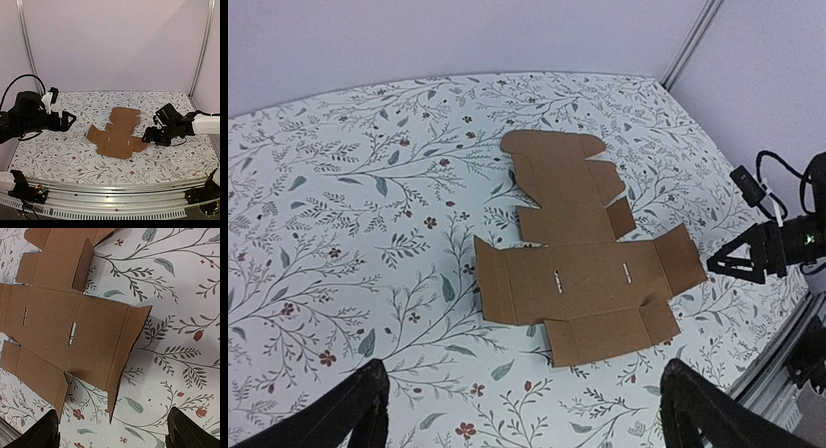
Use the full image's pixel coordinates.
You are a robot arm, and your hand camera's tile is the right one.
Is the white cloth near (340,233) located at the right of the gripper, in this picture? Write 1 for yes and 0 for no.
0
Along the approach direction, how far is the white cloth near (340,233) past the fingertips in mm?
248
